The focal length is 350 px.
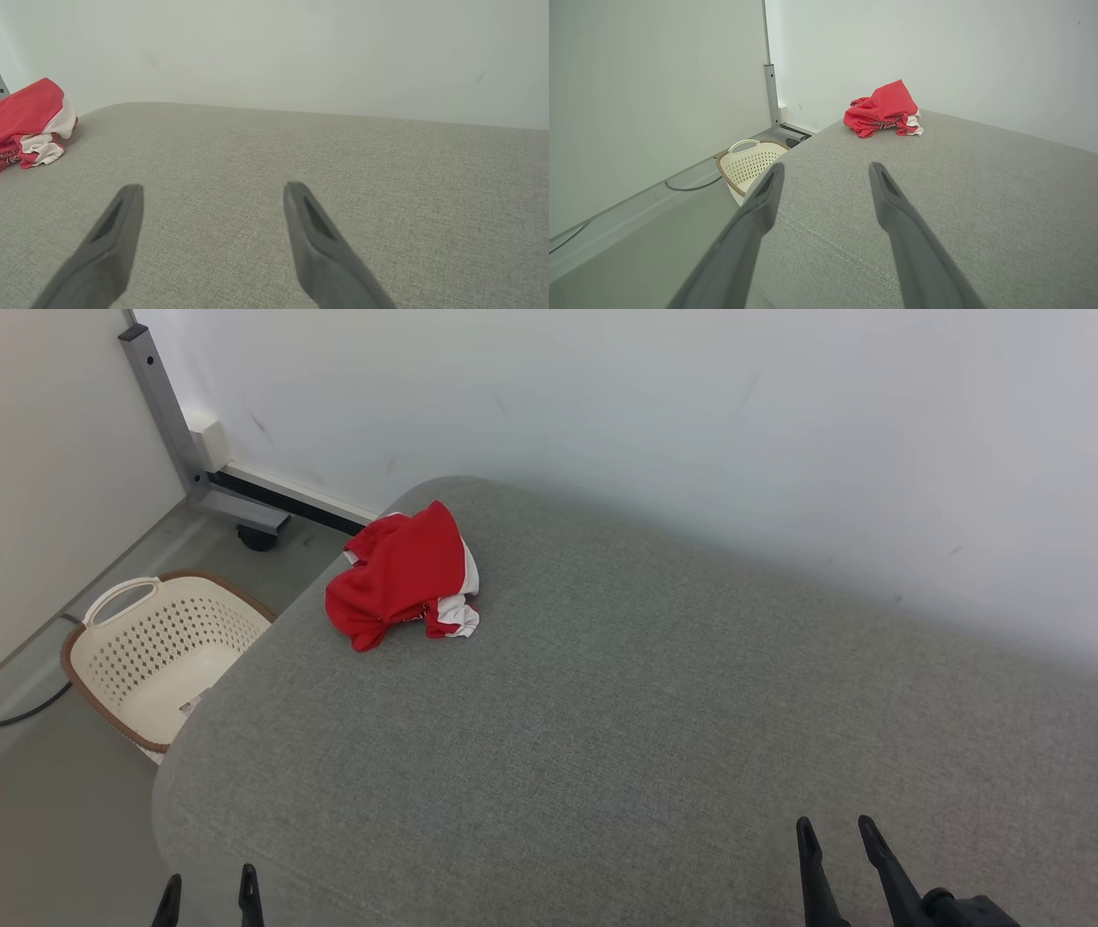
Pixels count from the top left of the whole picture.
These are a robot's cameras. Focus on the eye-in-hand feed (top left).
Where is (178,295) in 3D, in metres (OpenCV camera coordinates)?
(-0.060, 0.089, 0.208)

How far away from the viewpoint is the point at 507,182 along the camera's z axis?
270mm

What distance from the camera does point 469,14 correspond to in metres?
0.477

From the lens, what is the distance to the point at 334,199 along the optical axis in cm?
26.9

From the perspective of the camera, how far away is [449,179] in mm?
279

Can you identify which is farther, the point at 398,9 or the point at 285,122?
the point at 398,9

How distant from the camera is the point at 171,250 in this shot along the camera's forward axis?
0.791 ft

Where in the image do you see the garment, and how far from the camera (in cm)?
(18, 128), 39.9 cm

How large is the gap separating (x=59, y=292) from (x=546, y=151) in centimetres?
35.6

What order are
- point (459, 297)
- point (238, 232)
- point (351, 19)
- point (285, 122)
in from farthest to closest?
point (351, 19) → point (285, 122) → point (238, 232) → point (459, 297)

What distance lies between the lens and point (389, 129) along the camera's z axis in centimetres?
37.4

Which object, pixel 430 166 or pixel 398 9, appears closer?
pixel 430 166

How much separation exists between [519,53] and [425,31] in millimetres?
113

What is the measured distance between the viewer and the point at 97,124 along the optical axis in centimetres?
50.6

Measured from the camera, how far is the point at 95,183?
0.338 m

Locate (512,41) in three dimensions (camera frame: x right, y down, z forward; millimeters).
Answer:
(287, -137, 471)

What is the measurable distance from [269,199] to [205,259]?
7.3cm
